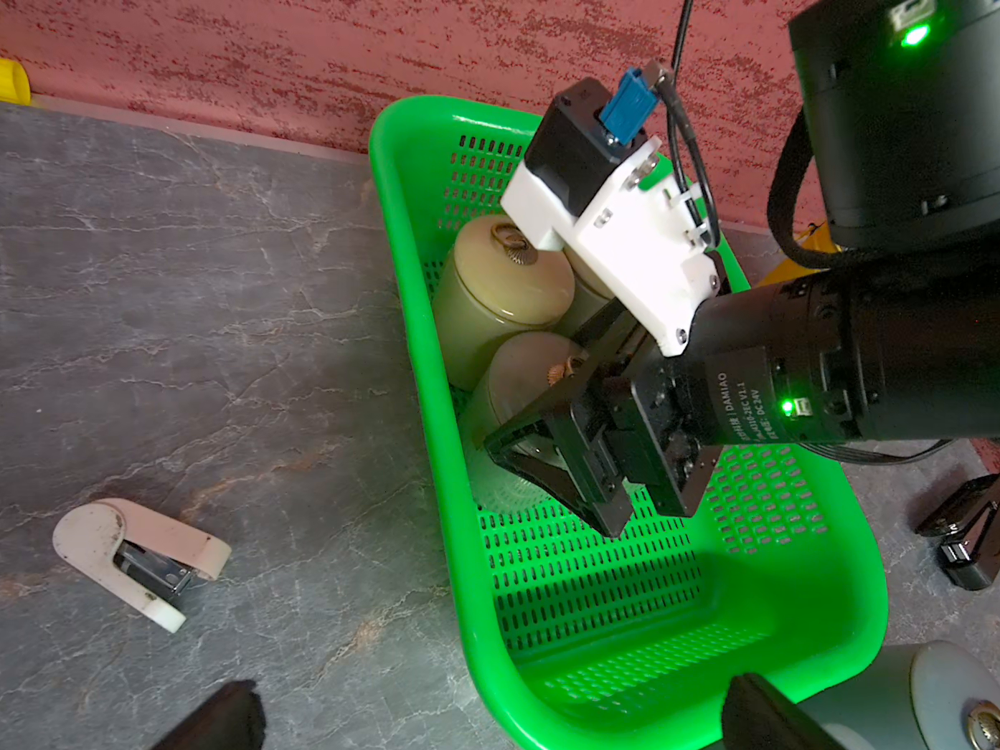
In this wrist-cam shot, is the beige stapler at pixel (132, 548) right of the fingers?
No
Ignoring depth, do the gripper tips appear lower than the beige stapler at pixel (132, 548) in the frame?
Yes
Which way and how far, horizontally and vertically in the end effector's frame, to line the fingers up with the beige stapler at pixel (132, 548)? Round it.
17 centimeters left and 6 centimeters down
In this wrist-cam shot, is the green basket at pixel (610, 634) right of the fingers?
Yes
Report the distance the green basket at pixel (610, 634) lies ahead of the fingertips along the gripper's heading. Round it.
16 centimeters
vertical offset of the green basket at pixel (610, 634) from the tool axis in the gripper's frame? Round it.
17 centimeters down
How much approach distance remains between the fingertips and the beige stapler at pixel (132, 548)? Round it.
12 centimeters
